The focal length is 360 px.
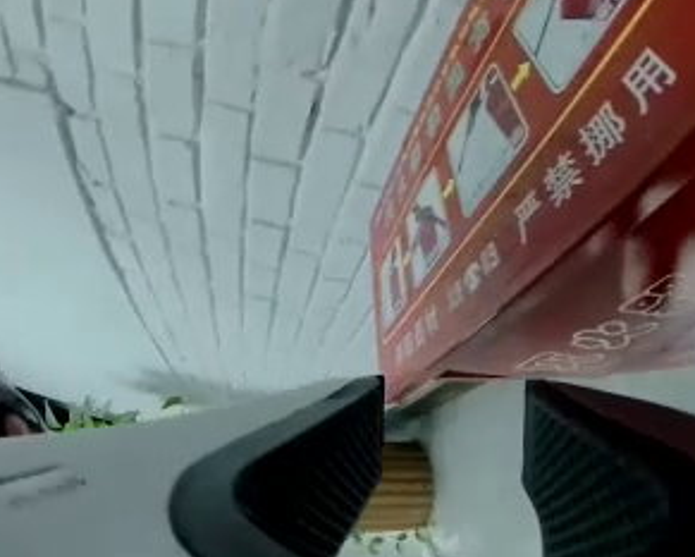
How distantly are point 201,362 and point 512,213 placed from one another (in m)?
1.146

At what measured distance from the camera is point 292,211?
502 millimetres

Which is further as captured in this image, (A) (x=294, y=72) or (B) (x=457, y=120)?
(A) (x=294, y=72)

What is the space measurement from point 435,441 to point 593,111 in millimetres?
1523

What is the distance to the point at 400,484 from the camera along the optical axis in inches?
55.19

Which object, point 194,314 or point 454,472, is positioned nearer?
point 194,314

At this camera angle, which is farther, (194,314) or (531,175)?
(194,314)

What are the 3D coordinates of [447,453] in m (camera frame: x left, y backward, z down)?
(-0.349, -1.315, 0.678)

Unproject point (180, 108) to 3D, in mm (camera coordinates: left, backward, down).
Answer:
(191, -372, -174)

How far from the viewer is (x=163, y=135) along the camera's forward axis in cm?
40.6

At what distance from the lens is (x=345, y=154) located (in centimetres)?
40.6

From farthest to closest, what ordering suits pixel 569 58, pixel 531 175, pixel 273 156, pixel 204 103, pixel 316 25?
pixel 273 156 > pixel 204 103 > pixel 316 25 > pixel 531 175 > pixel 569 58

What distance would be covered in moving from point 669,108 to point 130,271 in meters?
0.804

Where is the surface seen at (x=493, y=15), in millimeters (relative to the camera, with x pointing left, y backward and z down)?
(-73, -155, -145)

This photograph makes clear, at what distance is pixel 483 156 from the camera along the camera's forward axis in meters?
0.166

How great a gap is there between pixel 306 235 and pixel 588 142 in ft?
1.538

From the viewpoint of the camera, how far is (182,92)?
354mm

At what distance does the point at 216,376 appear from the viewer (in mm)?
1253

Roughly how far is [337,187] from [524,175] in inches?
13.38

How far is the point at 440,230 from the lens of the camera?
18.8 cm

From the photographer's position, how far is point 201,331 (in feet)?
2.970

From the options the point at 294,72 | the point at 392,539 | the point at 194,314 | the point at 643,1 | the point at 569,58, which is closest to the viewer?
the point at 643,1

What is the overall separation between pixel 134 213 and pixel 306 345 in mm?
515
